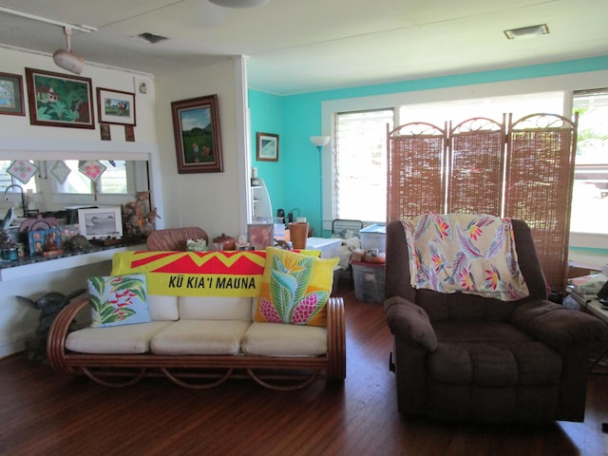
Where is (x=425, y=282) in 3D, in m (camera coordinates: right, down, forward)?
(0.78, 0.35, 2.68)

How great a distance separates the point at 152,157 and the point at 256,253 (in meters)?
1.81

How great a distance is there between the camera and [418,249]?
2768 millimetres

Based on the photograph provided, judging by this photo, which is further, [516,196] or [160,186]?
[160,186]

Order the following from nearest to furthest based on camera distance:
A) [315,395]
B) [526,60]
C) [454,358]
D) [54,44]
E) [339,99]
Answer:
[454,358] → [315,395] → [54,44] → [526,60] → [339,99]

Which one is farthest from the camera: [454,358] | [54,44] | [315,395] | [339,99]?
[339,99]

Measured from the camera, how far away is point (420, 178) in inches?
141

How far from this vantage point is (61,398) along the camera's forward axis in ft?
8.43

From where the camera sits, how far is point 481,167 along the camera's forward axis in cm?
337

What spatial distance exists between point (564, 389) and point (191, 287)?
230 cm

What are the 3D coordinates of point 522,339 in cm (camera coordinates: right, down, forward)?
(119, 61, 227)

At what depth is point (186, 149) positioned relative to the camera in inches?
154

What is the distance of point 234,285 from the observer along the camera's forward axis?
2.91 metres

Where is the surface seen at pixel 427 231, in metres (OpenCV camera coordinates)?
(0.83, 0.02, 2.79)

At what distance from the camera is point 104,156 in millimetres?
3770

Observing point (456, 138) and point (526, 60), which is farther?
point (526, 60)

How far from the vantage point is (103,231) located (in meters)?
3.76

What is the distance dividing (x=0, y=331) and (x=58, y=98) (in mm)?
1878

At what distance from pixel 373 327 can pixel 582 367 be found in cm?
172

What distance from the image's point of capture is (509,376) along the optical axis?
2.07 meters

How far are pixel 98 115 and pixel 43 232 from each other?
3.64 feet

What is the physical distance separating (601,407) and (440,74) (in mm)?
3494

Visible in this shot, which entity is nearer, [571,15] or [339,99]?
[571,15]
